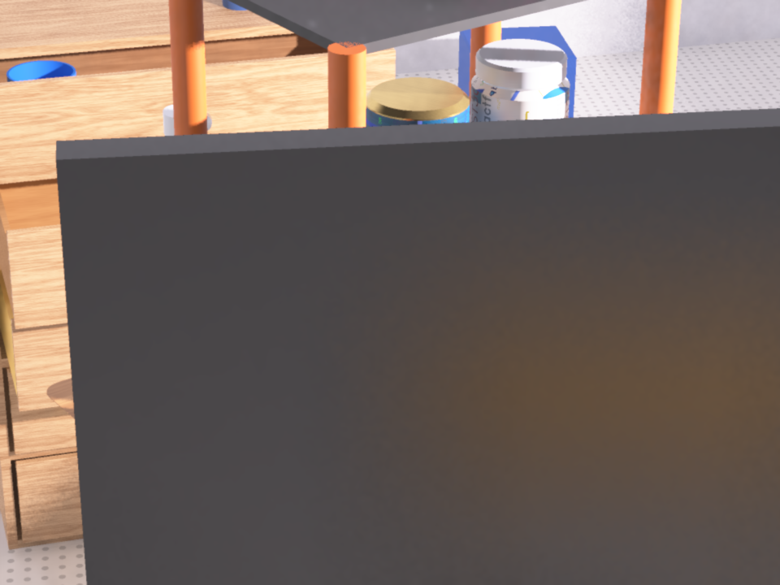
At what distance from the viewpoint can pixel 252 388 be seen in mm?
860

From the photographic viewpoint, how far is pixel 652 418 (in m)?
0.896

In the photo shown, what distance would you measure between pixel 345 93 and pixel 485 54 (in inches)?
7.27

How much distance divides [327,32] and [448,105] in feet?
0.438

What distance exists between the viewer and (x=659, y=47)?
1.234 meters

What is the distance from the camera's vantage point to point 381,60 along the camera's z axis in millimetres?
2621

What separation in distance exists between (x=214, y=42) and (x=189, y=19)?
1614mm

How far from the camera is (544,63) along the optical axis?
124.1 centimetres

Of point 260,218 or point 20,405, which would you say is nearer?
point 260,218

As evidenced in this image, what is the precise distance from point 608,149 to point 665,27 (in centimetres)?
41.6

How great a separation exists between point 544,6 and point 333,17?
128mm

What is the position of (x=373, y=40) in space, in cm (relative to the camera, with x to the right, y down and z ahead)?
(-0.9, -14.0, 110.7)

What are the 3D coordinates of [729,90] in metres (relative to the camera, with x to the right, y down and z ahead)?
(0.779, -0.464, 4.577)

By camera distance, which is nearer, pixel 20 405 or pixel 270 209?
pixel 270 209

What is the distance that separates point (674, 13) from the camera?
1225mm

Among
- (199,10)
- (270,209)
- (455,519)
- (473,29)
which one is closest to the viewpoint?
(270,209)

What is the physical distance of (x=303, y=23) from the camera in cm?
113.1

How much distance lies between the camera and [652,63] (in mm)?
1240

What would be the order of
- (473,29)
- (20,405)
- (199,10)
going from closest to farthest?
(199,10) < (473,29) < (20,405)

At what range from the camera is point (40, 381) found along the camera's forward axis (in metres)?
2.617

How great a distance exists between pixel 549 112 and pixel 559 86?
0.018m

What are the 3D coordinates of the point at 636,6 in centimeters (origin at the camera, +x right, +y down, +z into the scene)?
(58.8, -68.3, 475.2)

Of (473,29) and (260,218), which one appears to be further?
(473,29)
